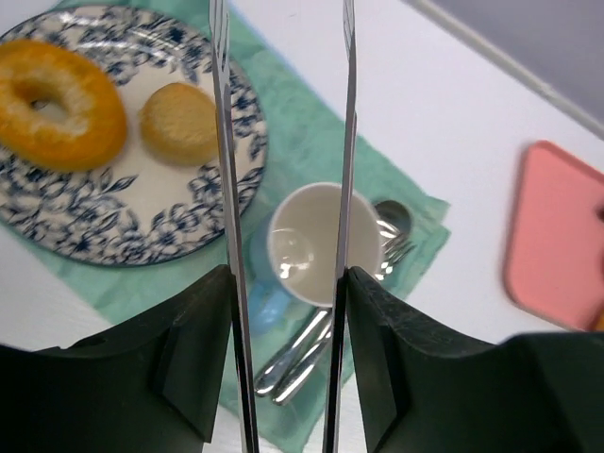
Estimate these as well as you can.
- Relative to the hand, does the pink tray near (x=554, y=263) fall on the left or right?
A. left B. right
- B
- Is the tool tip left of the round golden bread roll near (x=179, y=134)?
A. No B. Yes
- A
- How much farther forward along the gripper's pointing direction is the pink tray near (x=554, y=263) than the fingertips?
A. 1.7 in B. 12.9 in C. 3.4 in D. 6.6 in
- D
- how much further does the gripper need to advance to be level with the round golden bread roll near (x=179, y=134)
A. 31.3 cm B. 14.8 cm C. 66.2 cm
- B
